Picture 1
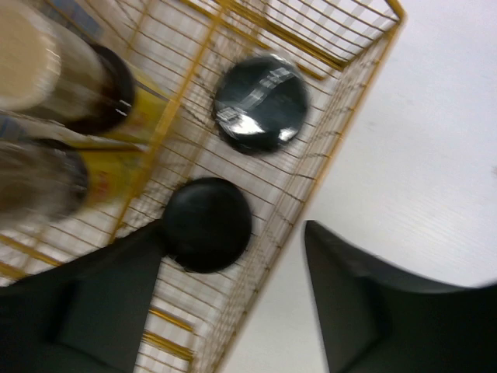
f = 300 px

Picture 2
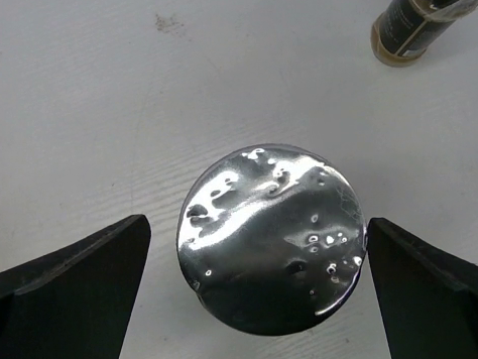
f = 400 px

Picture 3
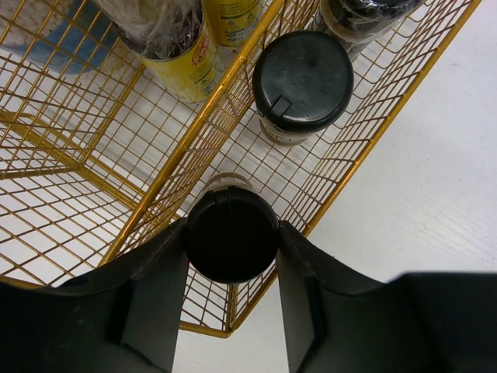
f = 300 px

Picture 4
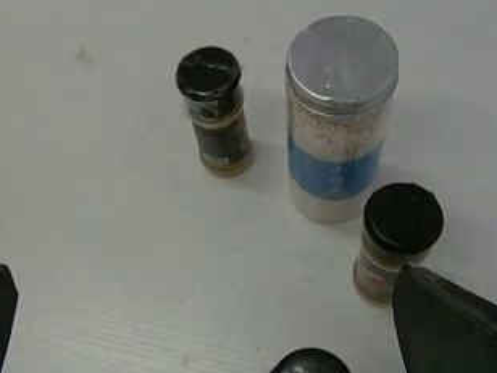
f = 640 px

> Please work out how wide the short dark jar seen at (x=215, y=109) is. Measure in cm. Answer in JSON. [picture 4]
{"estimate_cm": 4}
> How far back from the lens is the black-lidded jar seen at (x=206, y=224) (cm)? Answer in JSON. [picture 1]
{"estimate_cm": 13}
